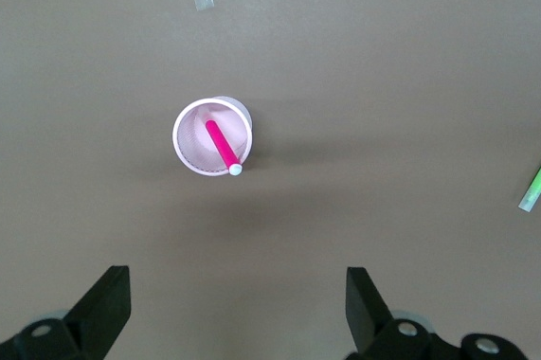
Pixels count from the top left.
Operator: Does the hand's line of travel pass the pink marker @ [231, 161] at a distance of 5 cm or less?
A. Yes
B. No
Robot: A
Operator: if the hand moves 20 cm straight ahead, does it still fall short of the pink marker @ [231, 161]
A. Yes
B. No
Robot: A
